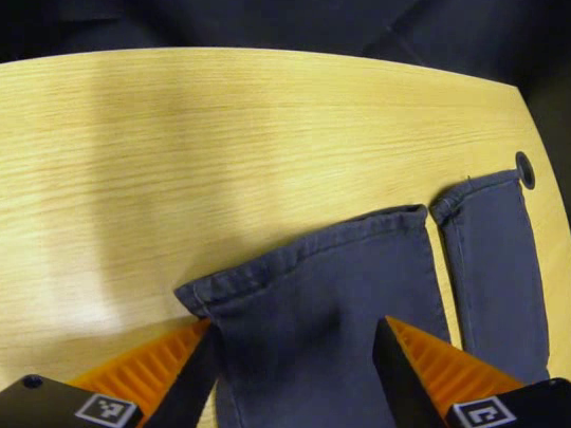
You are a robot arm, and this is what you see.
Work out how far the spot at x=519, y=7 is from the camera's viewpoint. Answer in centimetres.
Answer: That's 39.5 centimetres.
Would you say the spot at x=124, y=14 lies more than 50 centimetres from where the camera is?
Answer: yes
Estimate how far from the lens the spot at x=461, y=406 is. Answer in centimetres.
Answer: 6.8 centimetres or so.
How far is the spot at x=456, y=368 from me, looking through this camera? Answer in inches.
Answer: It's 3.8 inches away.
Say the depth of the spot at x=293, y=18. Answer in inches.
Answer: It's roughly 24.3 inches from the lens.
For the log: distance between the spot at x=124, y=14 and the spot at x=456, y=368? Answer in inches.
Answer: Roughly 37.1 inches in a straight line.
